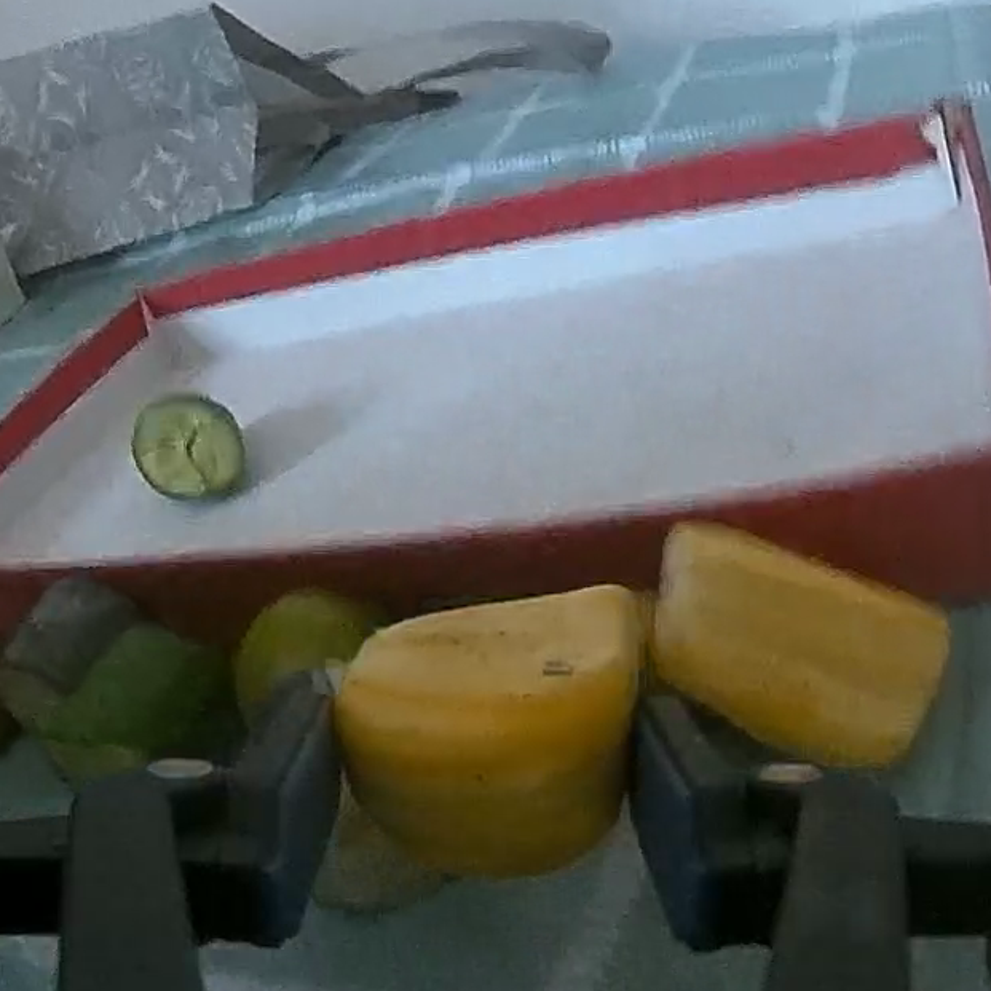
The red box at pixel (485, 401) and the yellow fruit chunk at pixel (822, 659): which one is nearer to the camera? the yellow fruit chunk
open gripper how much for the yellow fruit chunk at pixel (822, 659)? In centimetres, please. 2.9 cm
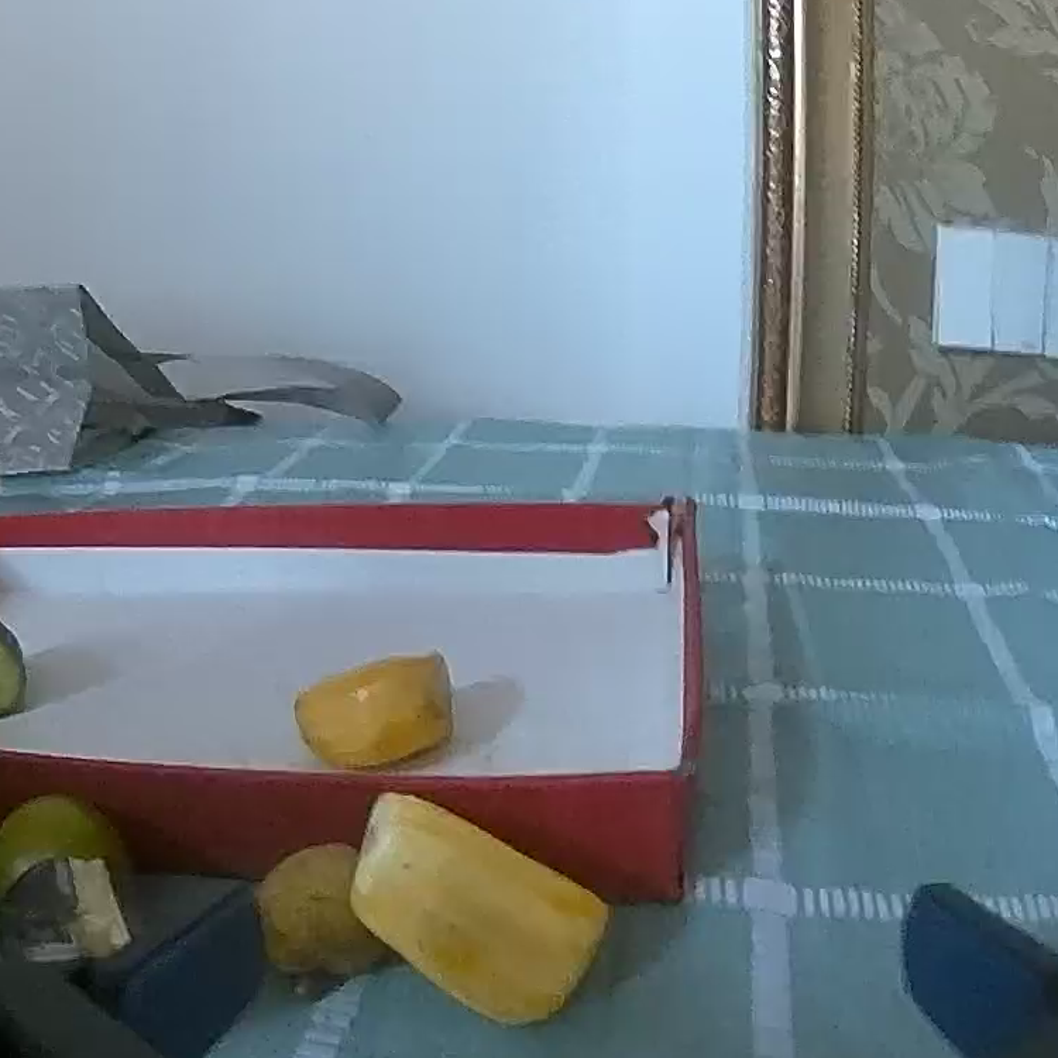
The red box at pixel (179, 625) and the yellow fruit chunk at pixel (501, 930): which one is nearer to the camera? the yellow fruit chunk
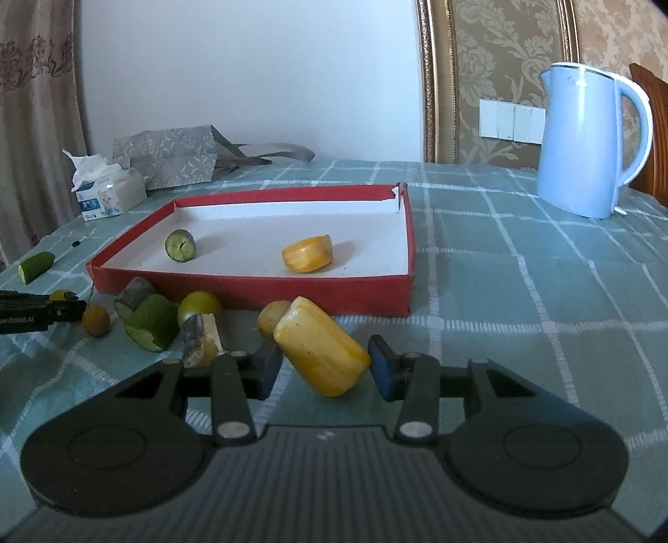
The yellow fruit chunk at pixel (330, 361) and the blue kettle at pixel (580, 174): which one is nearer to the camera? the yellow fruit chunk
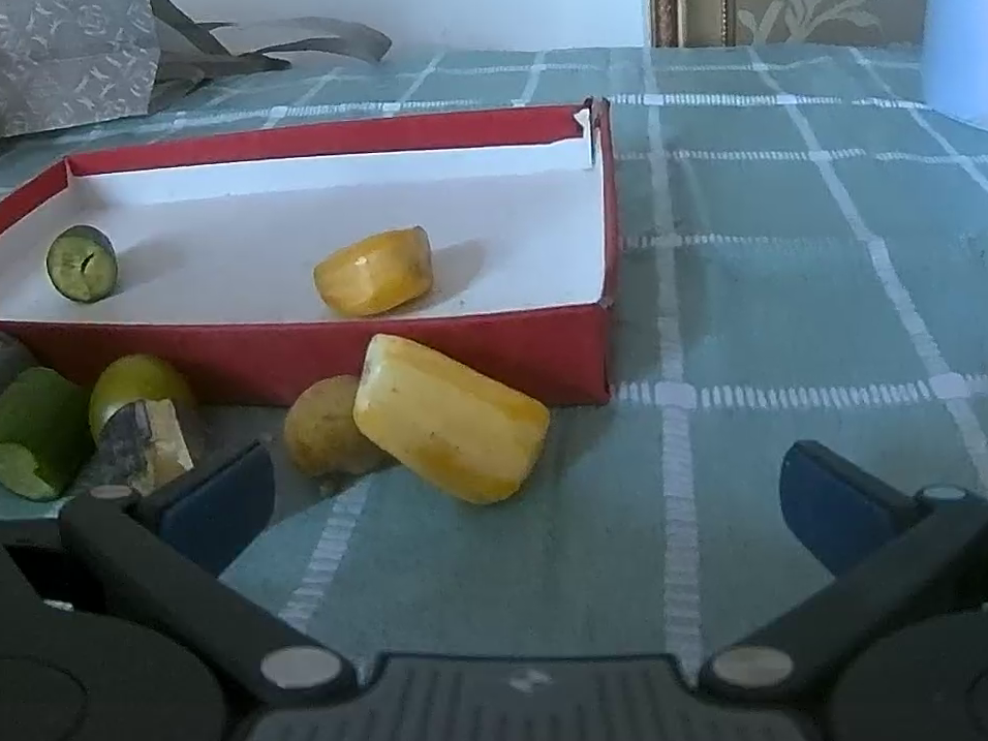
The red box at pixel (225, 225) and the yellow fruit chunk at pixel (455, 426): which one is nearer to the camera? the yellow fruit chunk
